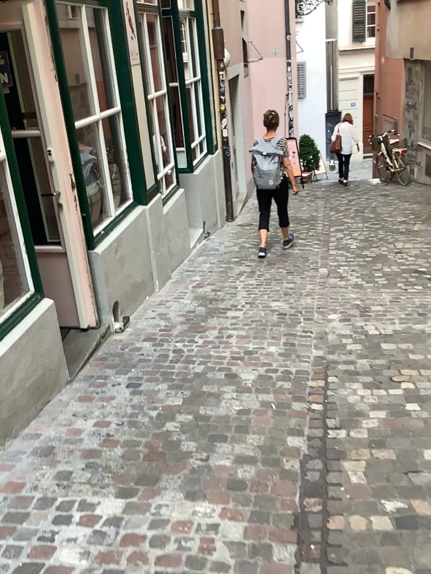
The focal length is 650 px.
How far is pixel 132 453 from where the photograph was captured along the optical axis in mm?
2918

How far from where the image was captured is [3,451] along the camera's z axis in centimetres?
292

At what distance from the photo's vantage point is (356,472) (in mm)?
2716

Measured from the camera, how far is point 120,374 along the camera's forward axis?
383 centimetres

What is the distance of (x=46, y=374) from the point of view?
3497mm

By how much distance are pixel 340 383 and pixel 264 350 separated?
673mm

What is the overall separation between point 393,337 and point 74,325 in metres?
2.16

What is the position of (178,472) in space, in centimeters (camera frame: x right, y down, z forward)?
(-16, 80, 276)

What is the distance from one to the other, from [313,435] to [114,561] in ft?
3.95

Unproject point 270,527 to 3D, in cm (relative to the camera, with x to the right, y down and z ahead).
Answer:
(20, 89, 237)

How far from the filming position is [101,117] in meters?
4.80

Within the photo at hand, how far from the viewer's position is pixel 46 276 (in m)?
4.45

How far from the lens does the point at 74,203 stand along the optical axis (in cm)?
434

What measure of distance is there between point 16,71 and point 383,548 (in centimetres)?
297

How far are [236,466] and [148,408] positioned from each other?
2.43ft

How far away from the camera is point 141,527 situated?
2.38 m

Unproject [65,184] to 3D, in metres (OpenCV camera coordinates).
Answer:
(-0.96, -0.65, 4.23)
